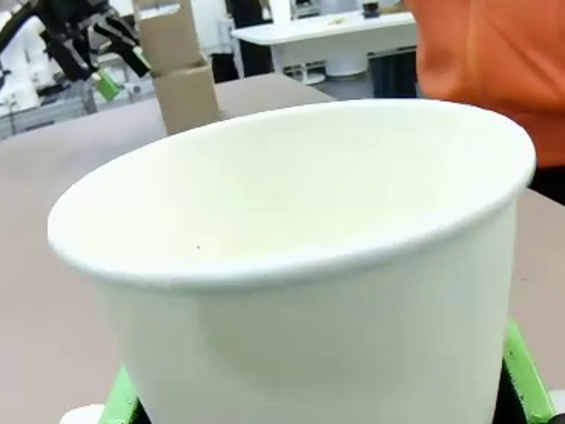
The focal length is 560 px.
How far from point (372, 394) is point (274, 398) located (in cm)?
1.4

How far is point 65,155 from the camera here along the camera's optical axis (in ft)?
2.66

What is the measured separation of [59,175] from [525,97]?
22.90 inches

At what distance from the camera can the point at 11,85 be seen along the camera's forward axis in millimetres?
2177

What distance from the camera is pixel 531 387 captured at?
10.7 cm

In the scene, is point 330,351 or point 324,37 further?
point 324,37

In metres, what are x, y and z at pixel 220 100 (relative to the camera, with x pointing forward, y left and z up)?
(0.978, 0.111, 0.197)

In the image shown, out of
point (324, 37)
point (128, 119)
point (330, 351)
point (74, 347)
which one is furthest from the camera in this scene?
point (324, 37)

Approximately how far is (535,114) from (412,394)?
1.581 ft

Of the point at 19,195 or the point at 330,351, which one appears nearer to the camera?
the point at 330,351

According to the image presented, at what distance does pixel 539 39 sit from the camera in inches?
17.94

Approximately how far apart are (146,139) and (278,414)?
76.4 cm

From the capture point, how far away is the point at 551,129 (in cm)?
49.1

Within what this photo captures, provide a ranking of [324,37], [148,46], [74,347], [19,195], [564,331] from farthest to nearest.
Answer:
1. [324,37]
2. [148,46]
3. [19,195]
4. [74,347]
5. [564,331]

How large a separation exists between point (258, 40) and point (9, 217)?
4.541 feet

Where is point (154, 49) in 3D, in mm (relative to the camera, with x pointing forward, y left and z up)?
(814, 196, 246)

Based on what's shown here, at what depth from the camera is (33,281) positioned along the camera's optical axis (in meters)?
0.44

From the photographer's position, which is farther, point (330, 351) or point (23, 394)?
point (23, 394)

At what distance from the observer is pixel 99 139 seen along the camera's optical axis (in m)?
0.87

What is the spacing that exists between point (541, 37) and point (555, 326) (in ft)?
0.95

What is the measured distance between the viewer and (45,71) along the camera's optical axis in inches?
107.01

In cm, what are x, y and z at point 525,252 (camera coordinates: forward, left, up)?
(36.1, -16.7, -2.9)

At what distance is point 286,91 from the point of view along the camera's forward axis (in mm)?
944
